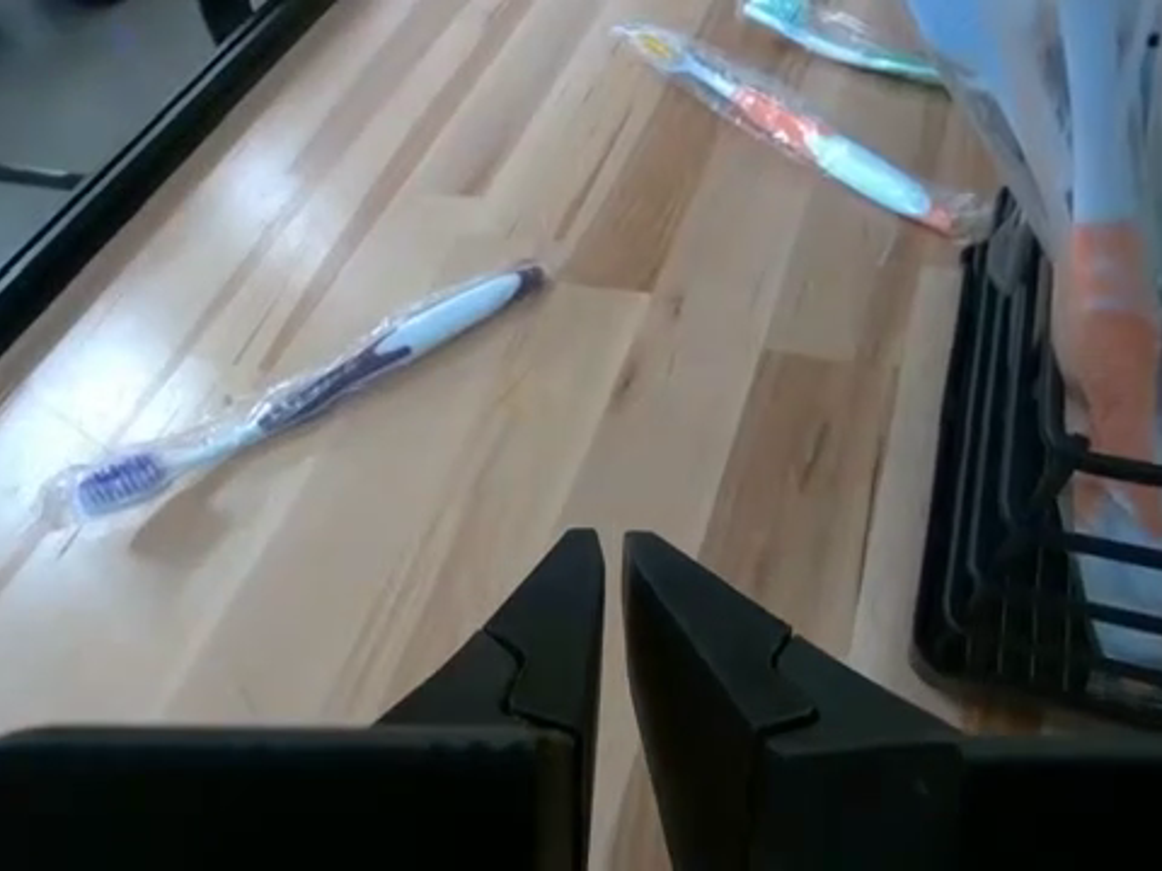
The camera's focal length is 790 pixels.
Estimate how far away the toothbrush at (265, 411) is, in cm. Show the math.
True size ≈ 19.0 cm
Edge pixels: (64, 507), (542, 279)
Size in the image = sqrt((542 - 64)^2 + (507 - 279)^2) = 530 px
Distance from the camera = focal length * true size / size in the image = 790 * 19.0 / 530 = 28.3 cm
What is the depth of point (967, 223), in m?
0.282
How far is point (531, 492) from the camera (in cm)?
25.2
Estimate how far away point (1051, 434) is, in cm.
11.9
